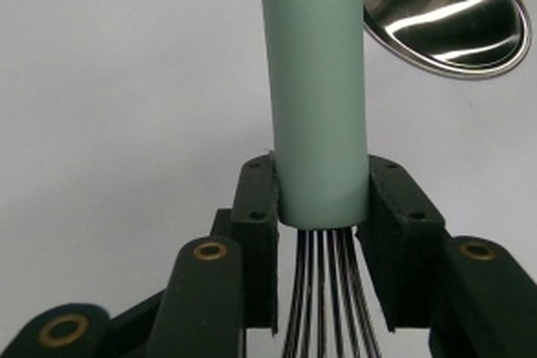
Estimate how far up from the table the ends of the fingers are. Around 8.6 centimeters
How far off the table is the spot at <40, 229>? Around 0.0 centimeters
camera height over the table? Around 18.8 centimeters
